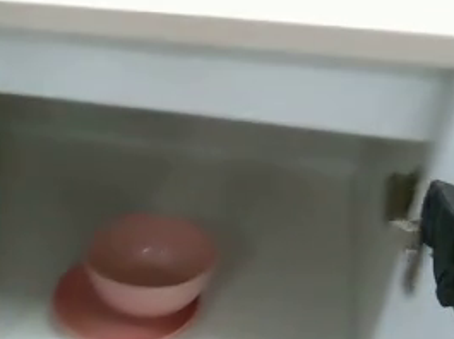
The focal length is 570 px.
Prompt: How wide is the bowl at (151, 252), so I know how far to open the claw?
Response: Width-wise, the bowl at (151, 252) comes in at 0.132m.

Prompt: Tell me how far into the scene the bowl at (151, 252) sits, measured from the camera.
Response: The bowl at (151, 252) appears at a camera distance of 0.649m.

